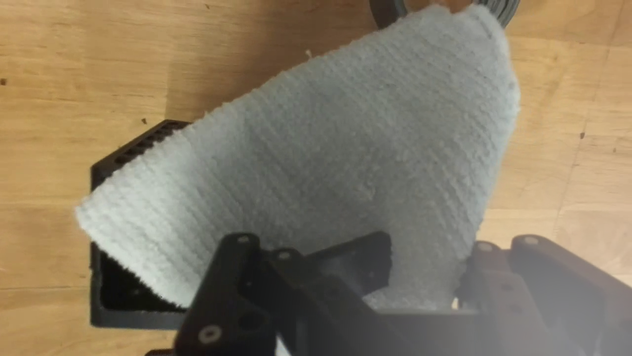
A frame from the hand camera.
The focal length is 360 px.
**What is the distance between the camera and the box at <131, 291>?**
The camera is 0.169 metres from the box at <131, 291>.

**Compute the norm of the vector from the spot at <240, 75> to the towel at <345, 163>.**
Around 0.164 metres, point to point.

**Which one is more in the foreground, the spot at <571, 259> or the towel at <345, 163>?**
I'd say the spot at <571, 259>.

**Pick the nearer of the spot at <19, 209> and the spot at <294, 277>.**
That's the spot at <294, 277>.

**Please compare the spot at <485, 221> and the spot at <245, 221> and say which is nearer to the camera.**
The spot at <245, 221> is nearer.

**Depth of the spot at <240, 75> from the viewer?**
Depth: 0.273 metres.

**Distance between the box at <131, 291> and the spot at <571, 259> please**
Straight line: 0.177 metres.

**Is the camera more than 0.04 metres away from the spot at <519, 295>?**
yes

